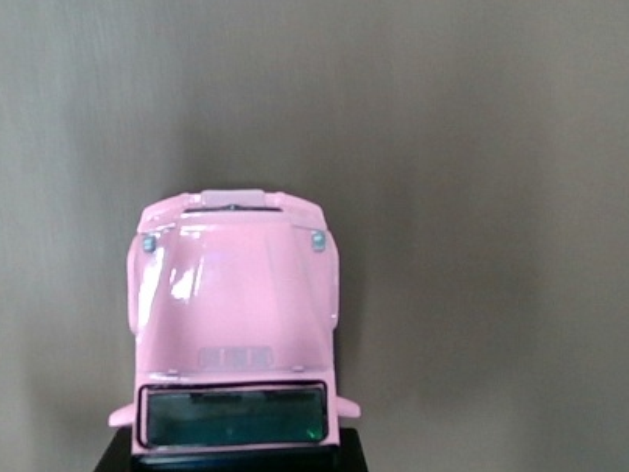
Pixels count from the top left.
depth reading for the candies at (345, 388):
Can't see any candies.
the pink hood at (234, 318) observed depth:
13 centimetres.
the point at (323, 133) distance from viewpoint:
16 centimetres.
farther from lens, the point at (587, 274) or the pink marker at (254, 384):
Not in the image.
